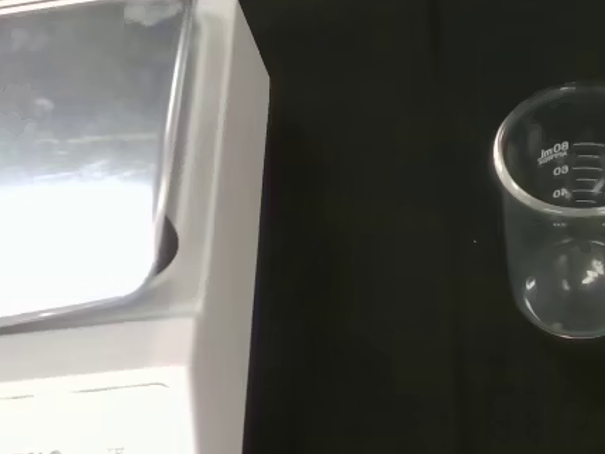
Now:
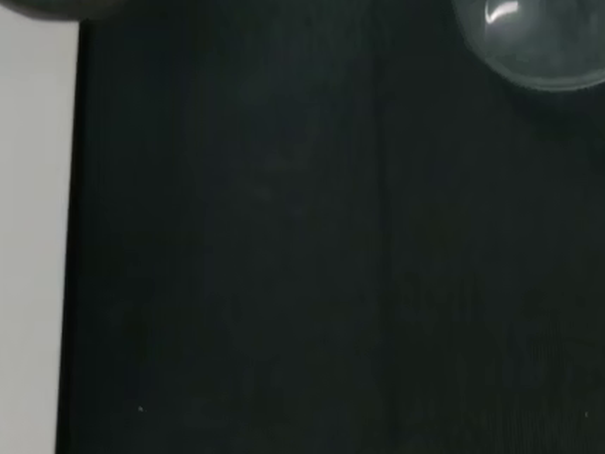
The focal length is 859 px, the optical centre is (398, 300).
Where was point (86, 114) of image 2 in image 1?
[253, 330]
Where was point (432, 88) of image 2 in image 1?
[491, 330]
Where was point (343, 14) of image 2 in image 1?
[431, 280]
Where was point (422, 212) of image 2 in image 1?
[486, 407]
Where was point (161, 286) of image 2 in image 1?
[305, 447]
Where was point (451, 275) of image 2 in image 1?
[507, 449]
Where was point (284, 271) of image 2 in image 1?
[392, 441]
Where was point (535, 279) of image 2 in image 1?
out of view
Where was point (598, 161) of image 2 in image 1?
[599, 383]
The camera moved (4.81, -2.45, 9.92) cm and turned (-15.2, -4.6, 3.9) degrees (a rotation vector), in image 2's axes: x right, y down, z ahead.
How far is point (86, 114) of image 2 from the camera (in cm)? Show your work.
Same point in image 1: (253, 330)
Lens distortion: small
Without the rotation = (253, 330) rotated by (15.2, 4.6, -3.9) degrees = (315, 107)
Disparity in x = 315 − 86 = 229 px
Pixels from centre = 315 − 398 = -83 px
Depth = (focal length × move right − pixels from centre × move ahead) ÷ disparity = (859 × 4.81 − (-83) × 9.92) ÷ 229 = (4131.79 − (-823.36)) ÷ 229 = 4955.15 ÷ 229 = 21.6 cm
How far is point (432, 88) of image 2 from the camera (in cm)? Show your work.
Same point in image 1: (491, 330)
Lens distortion: small
Without the rotation = (491, 330) rotated by (15.2, 4.6, -3.9) degrees = (559, 88)
Disparity in x = 559 − 432 = 127 px
Pixels from centre = 559 − 398 = 161 px
Depth = (focal length × move right − pixels from centre × move ahead) ÷ disparity = (859 × 4.81 − 161 × 9.92) ÷ 127 = (4131.79 − 1597.12) ÷ 127 = 2534.67 ÷ 127 = 20.0 cm
